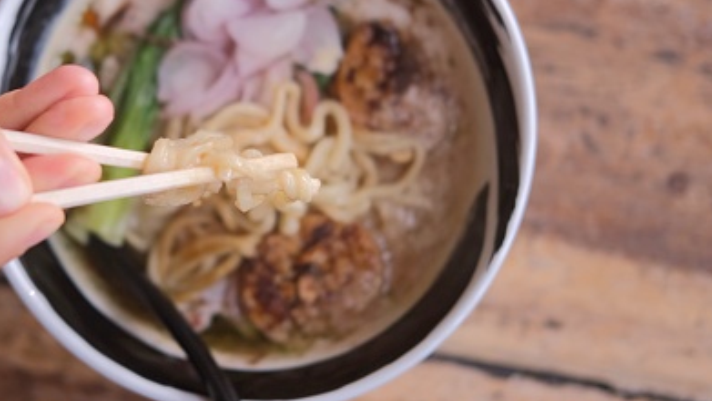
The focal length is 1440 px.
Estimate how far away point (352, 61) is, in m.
0.466
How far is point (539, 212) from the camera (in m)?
0.479
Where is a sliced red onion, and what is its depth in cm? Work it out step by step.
Position in the image: (195, 81)
Opposite edges: (157, 90), (237, 75)
Span in pixels = √((237 - 157)² + (90 - 75)²) = 81 px
Physical span ≈ 2.7 cm
Distance = focal length · physical span / span in pixels = 1440 · 2.7 / 81 = 48.0 cm
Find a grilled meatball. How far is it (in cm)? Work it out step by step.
Position in the image: (312, 279)
Opposite edges: (243, 310), (379, 248)
Span in pixels = √((379 - 243)² + (310 - 248)²) = 149 px
Physical span ≈ 4.8 cm
Distance = focal length · physical span / span in pixels = 1440 · 4.8 / 149 = 46.4 cm
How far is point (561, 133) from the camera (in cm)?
48.0
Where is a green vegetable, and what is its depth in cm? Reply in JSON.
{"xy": [133, 117], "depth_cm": 46.7}
